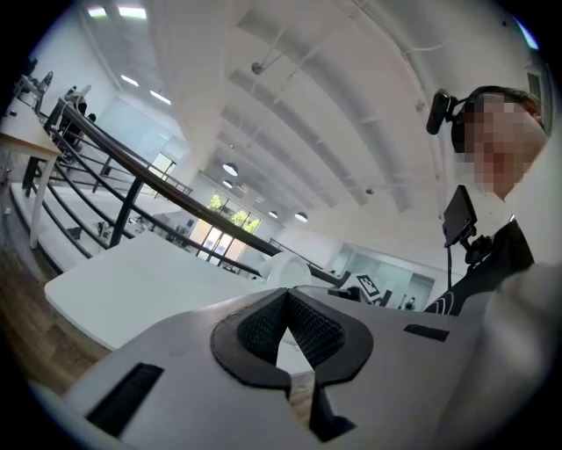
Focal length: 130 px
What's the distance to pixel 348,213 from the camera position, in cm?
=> Approximately 519.2 centimetres
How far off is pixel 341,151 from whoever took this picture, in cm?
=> Approximately 322.3 centimetres
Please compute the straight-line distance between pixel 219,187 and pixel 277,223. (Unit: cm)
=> Approximately 384.1 centimetres
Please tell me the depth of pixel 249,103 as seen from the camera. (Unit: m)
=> Approximately 2.985 metres
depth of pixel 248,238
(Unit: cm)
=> Approximately 91.6 centimetres
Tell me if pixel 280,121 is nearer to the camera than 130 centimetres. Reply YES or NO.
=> NO
